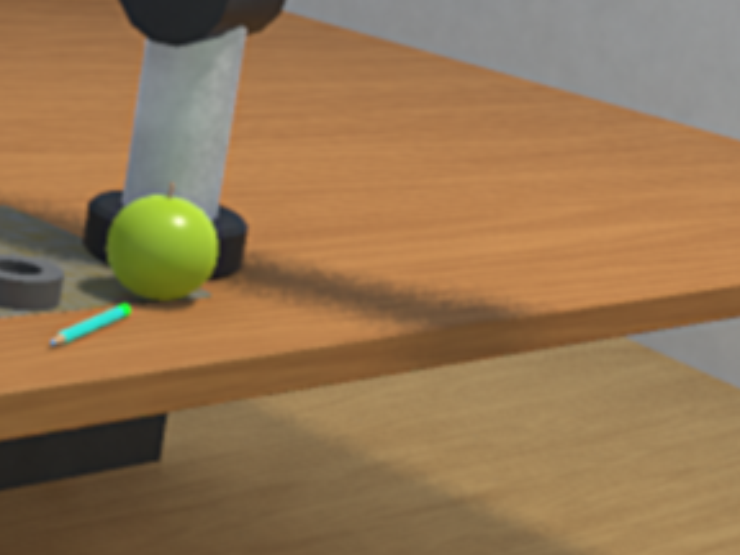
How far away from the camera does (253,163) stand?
1.859 metres

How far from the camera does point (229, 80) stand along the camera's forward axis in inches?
56.92

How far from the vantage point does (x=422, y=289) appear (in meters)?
1.537

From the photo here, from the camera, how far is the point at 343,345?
1.374m
